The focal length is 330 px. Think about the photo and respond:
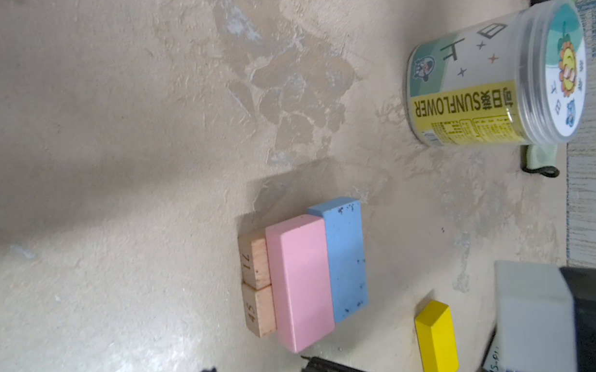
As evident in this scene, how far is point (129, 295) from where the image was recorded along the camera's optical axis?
0.467 ft

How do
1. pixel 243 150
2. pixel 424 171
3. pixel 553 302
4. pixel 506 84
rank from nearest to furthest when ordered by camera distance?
pixel 553 302 < pixel 243 150 < pixel 506 84 < pixel 424 171

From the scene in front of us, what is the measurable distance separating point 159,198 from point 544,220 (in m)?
0.520

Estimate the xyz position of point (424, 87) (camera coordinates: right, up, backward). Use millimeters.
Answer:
(93, 69, -253)

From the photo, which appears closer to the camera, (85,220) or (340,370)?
(85,220)

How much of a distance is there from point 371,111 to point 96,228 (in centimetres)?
18.9

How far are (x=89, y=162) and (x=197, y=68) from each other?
66 mm

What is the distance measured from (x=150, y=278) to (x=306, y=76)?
0.453ft

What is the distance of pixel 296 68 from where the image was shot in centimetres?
19.5

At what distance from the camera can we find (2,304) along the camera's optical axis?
0.113m

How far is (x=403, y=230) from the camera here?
27.5 centimetres

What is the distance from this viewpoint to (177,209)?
0.505 feet

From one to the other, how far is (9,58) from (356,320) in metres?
0.243

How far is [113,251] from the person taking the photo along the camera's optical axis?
0.137 m

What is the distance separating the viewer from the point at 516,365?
0.122m

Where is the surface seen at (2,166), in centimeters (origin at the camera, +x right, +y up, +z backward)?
(-11.1, 0.7, -10.9)

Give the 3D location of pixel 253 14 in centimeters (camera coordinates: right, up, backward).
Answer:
(-2.5, 8.8, -17.4)

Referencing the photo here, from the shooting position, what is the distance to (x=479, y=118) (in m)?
0.234

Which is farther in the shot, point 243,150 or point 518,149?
point 518,149

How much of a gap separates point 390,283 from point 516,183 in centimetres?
24.8

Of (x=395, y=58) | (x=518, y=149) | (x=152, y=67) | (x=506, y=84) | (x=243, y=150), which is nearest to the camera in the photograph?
(x=152, y=67)

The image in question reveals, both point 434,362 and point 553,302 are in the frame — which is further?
point 434,362

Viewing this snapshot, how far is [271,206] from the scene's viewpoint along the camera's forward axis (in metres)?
0.190
